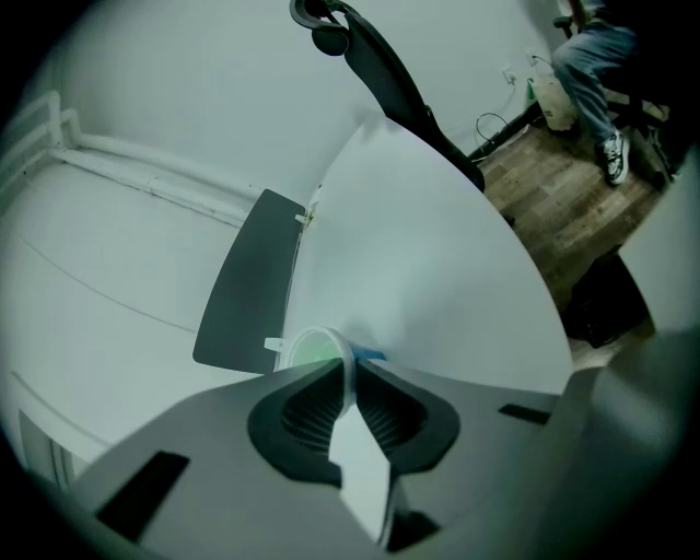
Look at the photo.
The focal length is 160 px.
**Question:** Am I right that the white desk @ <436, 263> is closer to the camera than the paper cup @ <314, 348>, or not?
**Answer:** No.

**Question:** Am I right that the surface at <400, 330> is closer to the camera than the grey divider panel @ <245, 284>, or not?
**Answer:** Yes.

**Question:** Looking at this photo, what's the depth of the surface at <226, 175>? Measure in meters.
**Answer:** 0.678 meters.

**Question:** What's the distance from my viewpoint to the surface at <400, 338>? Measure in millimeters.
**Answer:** 163 millimeters.

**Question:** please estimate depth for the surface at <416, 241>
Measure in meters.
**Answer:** 0.185 meters.

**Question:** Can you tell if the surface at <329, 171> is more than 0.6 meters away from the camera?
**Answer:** Yes.

